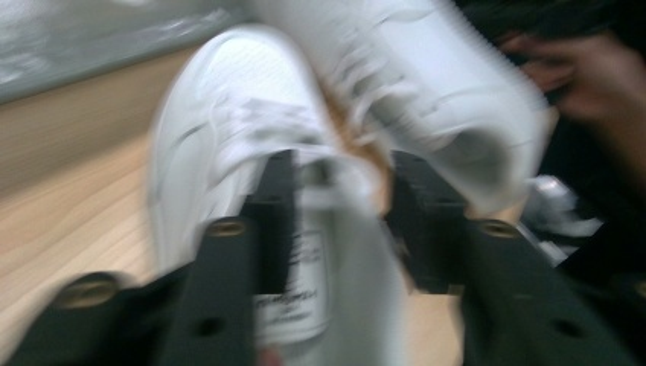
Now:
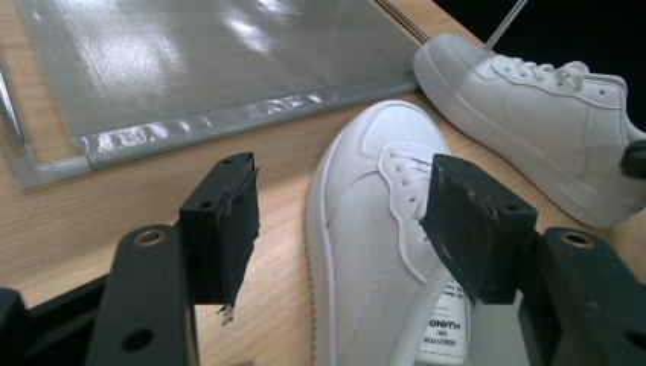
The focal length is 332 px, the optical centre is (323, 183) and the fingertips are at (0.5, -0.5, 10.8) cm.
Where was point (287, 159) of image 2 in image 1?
[114, 121]
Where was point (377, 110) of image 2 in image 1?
[215, 46]
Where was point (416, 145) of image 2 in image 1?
[256, 86]
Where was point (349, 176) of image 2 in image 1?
[174, 135]
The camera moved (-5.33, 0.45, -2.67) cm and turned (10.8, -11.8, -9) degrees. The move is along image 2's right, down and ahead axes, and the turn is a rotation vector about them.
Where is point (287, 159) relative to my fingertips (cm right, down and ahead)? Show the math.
In image 1: (114, 121)
Lens distortion: small
Without the rotation = (114, 121) rotated by (-10.8, 11.8, 9) degrees = (209, 164)
Shift in x = 209 - 287 = -78 px
Pixels from centre = 209 - 323 = -114 px
Depth = (focal length * move right - pixels from centre * move ahead) / shift = (332 * (-5.33) - (-114) * (-2.67)) / (-78) = (-1769.56 - 304.38) / (-78) = -2073.94 / (-78) = 26.6 cm
Right of the camera = (x - centre x) * depth / focal length = (287 - 323) * 26.6 / 332 = -2.9 cm
Down from the camera = (y - centre y) * depth / focal length = (159 - 183) * 26.6 / 332 = -1.9 cm
Offset = (right, down, depth) - fingertips = (-2.9, -1.9, 26.6) - (0.5, -0.5, 10.8) = (-3.4, -1.4, 15.8) cm
Between the fingers? no
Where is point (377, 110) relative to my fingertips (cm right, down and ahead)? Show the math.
In image 1: (215, 46)
Lens distortion: small
Without the rotation = (215, 46) rotated by (-10.8, 11.8, 9) degrees = (306, 110)
Shift in x = 306 - 377 = -71 px
Pixels from centre = 306 - 323 = -17 px
Depth = (focal length * move right - pixels from centre * move ahead) / shift = (332 * (-5.33) - (-17) * (-2.67)) / (-71) = (-1769.56 - 45.39) / (-71) = -1814.95 / (-71) = 25.6 cm
Right of the camera = (x - centre x) * depth / focal length = (377 - 323) * 25.6 / 332 = 4.2 cm
Down from the camera = (y - centre y) * depth / focal length = (110 - 183) * 25.6 / 332 = -5.6 cm
Offset = (right, down, depth) - fingertips = (4.2, -5.6, 25.6) - (0.5, -0.5, 10.8) = (3.7, -5.1, 14.8) cm
Between the fingers? no
